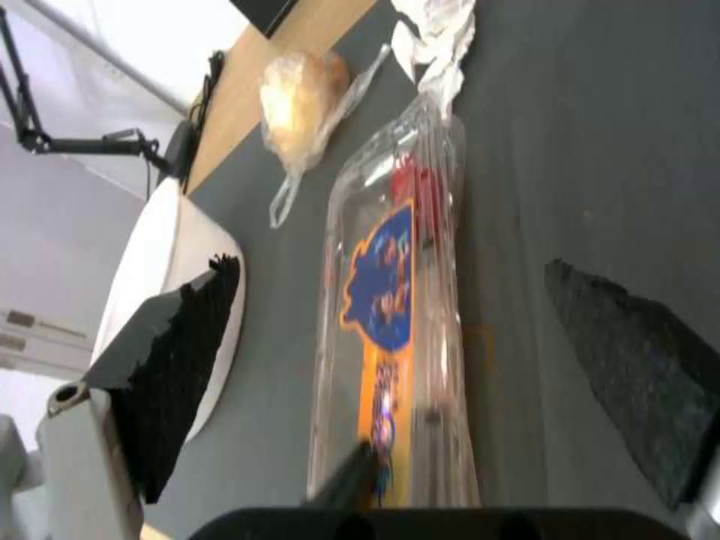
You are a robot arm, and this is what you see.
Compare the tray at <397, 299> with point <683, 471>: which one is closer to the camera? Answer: point <683, 471>
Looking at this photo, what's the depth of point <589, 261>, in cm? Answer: Its depth is about 16.7 centimetres.
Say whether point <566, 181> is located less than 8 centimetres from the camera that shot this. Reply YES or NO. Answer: NO
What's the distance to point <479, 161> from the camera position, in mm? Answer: The depth is 224 millimetres.
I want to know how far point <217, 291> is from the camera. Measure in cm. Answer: The camera is 10.5 centimetres from point <217, 291>.
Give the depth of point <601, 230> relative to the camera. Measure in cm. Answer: Somewhere near 16.7 centimetres.
